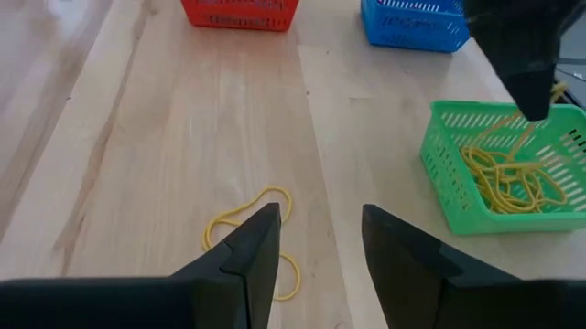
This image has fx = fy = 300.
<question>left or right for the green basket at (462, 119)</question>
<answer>right</answer>
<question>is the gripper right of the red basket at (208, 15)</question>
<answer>yes</answer>
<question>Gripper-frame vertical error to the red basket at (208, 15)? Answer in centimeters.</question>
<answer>up: 10.2cm</answer>
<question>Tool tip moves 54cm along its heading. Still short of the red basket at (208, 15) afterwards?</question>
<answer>no</answer>
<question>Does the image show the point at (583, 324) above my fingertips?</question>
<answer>no</answer>
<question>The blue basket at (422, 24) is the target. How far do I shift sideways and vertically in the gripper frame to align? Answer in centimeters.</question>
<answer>right: 14.8cm, up: 9.2cm</answer>
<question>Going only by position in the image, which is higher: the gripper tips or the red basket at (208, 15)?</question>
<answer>the red basket at (208, 15)</answer>
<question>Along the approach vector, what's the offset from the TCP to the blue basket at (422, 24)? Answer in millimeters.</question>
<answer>307mm</answer>
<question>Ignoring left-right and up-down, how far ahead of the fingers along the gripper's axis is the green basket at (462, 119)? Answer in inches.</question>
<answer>6.7in</answer>
